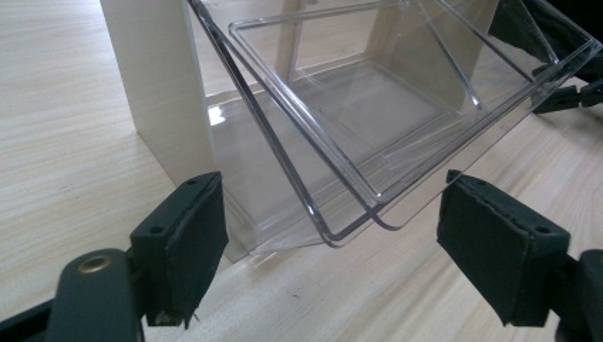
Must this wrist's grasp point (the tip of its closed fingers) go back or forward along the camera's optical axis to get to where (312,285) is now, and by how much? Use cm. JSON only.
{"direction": "forward", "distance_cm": 5.1}

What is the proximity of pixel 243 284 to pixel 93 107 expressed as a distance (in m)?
0.176

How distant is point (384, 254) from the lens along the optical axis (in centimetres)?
18.6

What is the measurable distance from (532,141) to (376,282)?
246 mm

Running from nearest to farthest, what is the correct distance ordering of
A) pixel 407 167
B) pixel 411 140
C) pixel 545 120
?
pixel 407 167, pixel 411 140, pixel 545 120

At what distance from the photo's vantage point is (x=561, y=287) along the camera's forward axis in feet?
0.206

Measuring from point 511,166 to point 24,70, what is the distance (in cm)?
40.8

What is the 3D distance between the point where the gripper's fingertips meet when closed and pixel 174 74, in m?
0.076

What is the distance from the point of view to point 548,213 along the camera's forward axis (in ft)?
0.779

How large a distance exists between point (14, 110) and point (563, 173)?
441mm

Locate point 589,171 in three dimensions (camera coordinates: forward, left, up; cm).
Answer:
(28.5, -26.7, 0.0)

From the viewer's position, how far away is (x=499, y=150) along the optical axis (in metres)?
0.283

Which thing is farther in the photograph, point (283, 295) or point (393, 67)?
point (393, 67)

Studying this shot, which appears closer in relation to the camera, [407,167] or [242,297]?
[242,297]

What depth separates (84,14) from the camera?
1.029 feet

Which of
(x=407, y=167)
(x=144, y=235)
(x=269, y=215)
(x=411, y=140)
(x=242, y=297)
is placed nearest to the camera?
(x=144, y=235)

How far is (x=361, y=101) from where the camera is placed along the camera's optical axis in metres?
0.291

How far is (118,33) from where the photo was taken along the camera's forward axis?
15.5 cm

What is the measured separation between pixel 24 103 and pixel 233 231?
18.7 cm

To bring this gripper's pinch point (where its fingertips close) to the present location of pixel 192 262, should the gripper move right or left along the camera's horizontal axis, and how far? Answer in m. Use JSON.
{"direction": "left", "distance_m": 0.037}

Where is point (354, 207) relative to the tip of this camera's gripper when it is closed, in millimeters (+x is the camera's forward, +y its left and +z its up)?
(93, -26, -17)

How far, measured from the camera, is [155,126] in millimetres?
174

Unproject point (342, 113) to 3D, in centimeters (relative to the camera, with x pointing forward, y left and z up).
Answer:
(27.4, -3.6, 5.1)

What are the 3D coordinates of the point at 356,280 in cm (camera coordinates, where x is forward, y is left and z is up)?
(17.1, -3.0, -6.0)

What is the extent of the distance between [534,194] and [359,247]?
16.9 cm

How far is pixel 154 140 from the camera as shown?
18.8 cm

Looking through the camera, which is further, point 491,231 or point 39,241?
point 39,241
